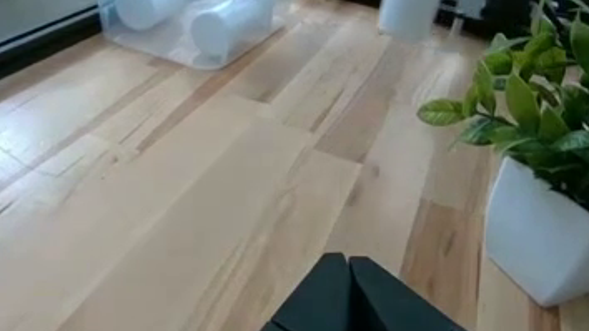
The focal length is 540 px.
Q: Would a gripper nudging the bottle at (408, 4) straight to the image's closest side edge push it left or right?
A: Right.
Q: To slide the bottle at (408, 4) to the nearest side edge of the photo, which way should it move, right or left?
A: Right.
